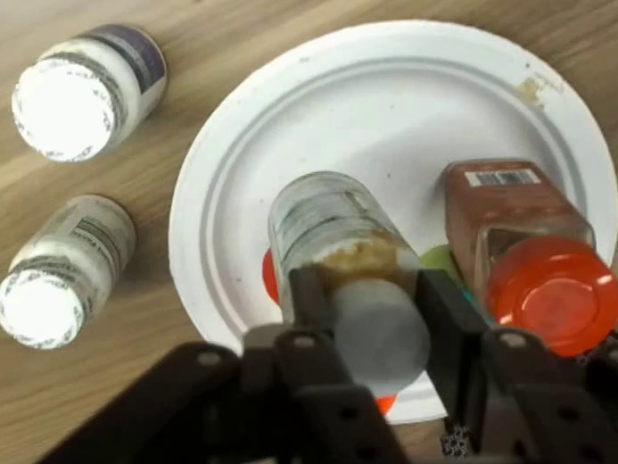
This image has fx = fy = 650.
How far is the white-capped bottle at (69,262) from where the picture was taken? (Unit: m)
The white-capped bottle at (69,262) sits about 0.288 m away.
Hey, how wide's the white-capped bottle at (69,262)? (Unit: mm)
I'd estimate 44 mm.
